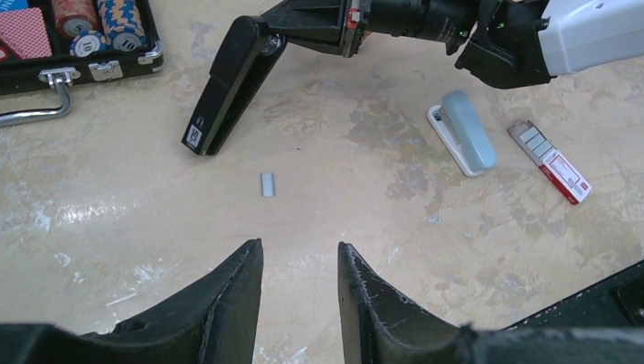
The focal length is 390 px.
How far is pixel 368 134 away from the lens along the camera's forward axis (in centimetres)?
48.3

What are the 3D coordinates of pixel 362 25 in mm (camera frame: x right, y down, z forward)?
(37, -143, 356)

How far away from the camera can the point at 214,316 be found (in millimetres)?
80

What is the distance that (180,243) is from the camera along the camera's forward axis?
0.38 metres

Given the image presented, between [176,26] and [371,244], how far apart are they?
0.35m

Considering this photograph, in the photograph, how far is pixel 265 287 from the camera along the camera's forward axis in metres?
0.39

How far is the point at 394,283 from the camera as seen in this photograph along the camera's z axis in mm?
420

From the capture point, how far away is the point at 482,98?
55.4cm

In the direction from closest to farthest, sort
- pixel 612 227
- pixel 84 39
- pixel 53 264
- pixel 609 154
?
pixel 53 264 < pixel 84 39 < pixel 612 227 < pixel 609 154

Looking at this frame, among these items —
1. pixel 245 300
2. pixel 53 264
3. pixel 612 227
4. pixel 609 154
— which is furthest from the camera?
pixel 609 154

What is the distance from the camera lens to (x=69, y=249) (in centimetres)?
35.5

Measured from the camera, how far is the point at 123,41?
0.41m

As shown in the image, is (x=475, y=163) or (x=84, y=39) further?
(x=475, y=163)

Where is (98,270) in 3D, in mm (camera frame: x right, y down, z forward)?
(-206, 82, 354)

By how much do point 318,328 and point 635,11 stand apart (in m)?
0.38

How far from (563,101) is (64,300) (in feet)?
2.27

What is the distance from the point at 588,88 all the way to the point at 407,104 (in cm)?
33.8

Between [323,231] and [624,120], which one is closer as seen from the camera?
[323,231]

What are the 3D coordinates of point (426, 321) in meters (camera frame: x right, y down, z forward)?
(0.020, 0.027, 0.075)

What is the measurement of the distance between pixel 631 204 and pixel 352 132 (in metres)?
0.42

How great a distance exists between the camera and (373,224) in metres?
0.44

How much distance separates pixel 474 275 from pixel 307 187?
8.57 inches

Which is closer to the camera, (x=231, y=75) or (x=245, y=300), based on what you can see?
(x=245, y=300)
